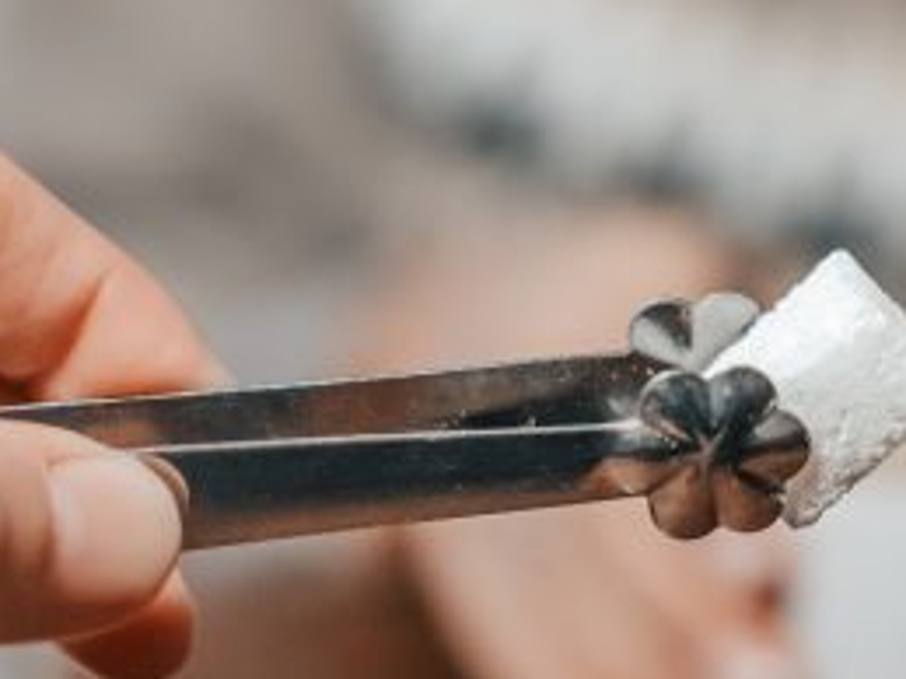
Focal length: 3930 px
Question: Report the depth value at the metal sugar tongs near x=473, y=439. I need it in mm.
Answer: 390 millimetres

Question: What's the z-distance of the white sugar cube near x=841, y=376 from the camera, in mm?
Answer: 420 millimetres

